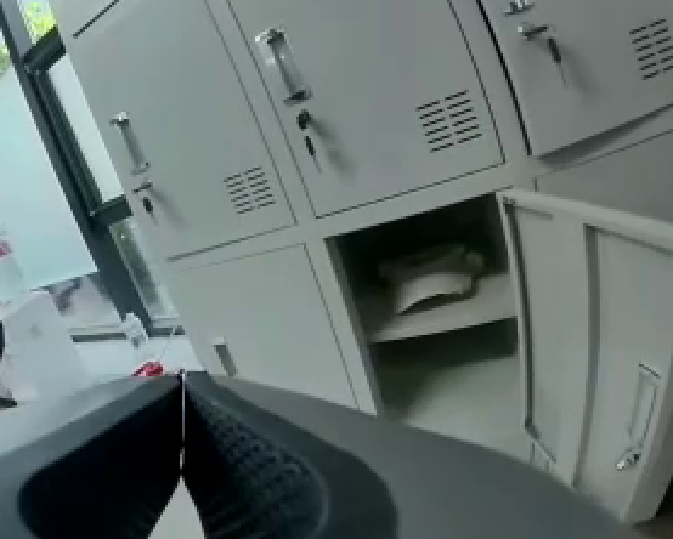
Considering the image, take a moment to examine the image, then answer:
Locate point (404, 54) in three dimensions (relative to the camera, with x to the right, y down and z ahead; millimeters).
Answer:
(99, -254, 422)

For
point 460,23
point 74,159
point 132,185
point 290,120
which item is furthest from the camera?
point 74,159

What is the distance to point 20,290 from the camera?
1151 millimetres

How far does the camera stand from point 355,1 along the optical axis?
39.7 cm

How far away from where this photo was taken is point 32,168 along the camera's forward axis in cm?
138.9

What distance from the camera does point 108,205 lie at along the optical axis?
141.3 cm

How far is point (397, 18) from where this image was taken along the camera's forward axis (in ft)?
1.32

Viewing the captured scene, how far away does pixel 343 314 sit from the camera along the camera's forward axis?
23.42 inches

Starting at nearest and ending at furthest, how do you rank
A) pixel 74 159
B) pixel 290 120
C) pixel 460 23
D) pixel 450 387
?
pixel 460 23, pixel 290 120, pixel 450 387, pixel 74 159

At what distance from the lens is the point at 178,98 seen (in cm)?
47.2

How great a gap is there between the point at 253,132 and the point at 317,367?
1.324 ft

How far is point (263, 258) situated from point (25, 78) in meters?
1.62

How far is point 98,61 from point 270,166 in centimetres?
35.4

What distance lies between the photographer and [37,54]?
3.503 feet

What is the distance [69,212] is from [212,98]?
151.6cm

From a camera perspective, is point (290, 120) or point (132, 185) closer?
point (290, 120)

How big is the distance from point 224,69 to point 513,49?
14.58 inches

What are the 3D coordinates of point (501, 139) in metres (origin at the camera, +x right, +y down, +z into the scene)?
(0.212, -0.149, 0.456)

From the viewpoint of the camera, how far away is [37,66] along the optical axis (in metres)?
1.10

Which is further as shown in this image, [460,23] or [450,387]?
[450,387]

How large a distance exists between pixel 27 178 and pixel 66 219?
1.157ft

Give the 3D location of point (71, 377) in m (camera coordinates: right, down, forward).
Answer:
(-1.103, 0.541, 1.331)

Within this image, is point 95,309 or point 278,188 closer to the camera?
point 278,188
